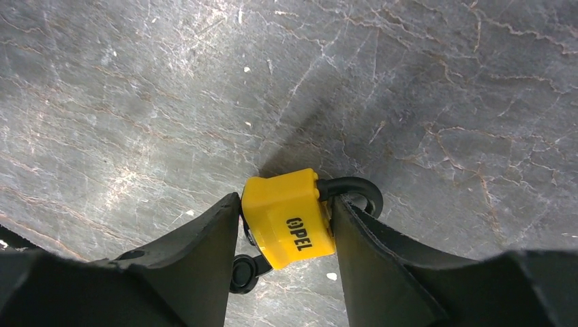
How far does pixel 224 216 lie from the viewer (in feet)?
0.371

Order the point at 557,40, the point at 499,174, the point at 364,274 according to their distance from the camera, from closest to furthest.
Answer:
the point at 364,274, the point at 557,40, the point at 499,174

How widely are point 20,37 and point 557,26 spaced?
0.747ft

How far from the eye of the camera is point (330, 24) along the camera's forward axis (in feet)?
0.382

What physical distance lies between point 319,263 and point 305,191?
74 millimetres

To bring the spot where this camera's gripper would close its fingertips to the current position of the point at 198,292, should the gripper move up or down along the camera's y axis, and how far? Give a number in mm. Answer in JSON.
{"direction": "down", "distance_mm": 19}

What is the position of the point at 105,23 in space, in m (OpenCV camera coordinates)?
(-0.081, -0.063, 0.130)

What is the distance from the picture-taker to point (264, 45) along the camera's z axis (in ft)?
0.408

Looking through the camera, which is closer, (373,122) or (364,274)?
(364,274)

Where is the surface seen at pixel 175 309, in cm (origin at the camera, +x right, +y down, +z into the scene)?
(-2.5, 3.3, 6.6)

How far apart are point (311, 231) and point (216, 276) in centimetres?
5.1

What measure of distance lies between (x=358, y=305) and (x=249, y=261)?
3.44 inches

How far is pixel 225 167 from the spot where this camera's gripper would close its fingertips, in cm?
3.7

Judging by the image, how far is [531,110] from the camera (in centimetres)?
12.0

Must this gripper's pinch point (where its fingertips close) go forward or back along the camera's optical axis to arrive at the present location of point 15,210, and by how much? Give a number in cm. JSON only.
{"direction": "forward", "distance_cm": 5.7}

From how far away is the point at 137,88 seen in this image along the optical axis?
144 mm

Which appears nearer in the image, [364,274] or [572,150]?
[364,274]

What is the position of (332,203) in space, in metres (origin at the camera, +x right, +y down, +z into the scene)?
(0.021, 0.019, 0.142)

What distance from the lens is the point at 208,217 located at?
4.23 inches

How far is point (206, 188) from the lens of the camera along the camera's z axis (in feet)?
0.553

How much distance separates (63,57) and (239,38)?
90 mm

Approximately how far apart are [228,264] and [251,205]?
2.7cm

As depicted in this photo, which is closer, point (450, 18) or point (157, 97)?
point (450, 18)

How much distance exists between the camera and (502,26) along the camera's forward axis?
0.353 ft

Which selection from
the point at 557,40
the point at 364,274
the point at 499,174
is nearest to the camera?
the point at 364,274

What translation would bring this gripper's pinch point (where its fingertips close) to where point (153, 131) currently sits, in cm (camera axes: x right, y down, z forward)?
(-6.9, -3.5, 0.5)

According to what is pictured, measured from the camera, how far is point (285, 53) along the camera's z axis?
125 mm
